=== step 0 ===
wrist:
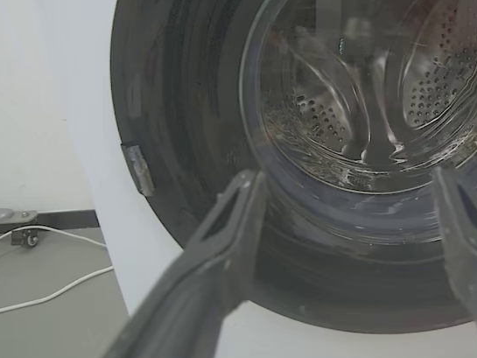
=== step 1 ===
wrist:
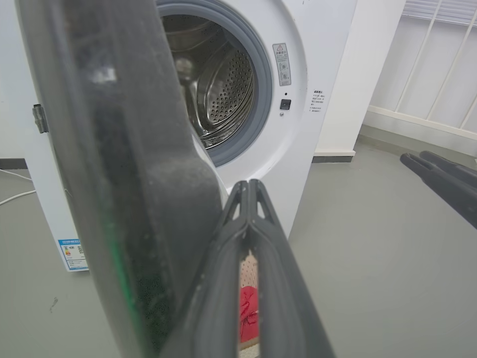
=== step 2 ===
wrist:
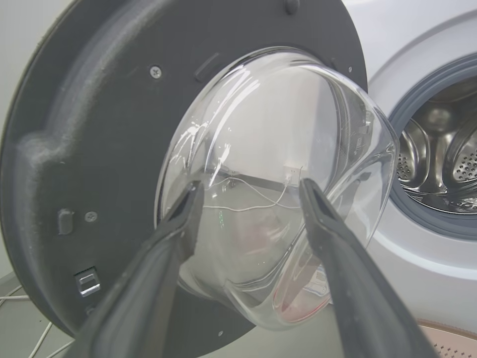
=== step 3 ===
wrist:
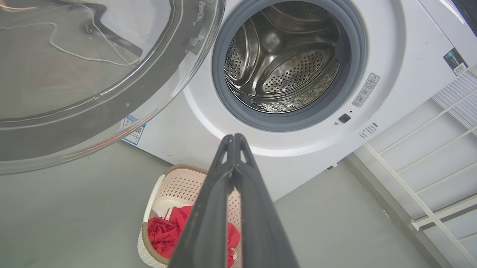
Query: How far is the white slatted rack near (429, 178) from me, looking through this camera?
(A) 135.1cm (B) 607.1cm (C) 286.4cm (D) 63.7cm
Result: (A) 135.1cm
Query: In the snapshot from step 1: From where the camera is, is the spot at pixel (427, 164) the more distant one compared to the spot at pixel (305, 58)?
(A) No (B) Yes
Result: (A) No
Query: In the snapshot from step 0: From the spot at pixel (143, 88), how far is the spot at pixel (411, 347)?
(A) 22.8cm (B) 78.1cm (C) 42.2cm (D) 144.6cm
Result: (C) 42.2cm
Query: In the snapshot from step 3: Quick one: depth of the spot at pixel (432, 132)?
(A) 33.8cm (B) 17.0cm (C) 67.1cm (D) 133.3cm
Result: (D) 133.3cm
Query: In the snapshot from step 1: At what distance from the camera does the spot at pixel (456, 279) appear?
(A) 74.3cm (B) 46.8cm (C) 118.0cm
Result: (A) 74.3cm
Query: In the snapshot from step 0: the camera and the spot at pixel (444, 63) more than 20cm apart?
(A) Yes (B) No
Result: (A) Yes
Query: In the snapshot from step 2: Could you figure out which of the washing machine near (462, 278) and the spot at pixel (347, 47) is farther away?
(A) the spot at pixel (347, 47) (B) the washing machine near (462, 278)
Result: (B) the washing machine near (462, 278)
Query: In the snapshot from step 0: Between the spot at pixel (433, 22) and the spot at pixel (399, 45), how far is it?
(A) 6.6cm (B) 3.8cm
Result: (B) 3.8cm
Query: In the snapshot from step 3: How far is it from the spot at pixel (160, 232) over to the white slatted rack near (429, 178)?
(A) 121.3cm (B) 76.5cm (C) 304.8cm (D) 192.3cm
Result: (D) 192.3cm
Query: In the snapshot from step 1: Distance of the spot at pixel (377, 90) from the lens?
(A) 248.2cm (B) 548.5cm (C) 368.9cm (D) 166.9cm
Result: (D) 166.9cm
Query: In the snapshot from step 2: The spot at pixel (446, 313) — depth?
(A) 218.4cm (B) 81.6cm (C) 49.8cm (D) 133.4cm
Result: (C) 49.8cm
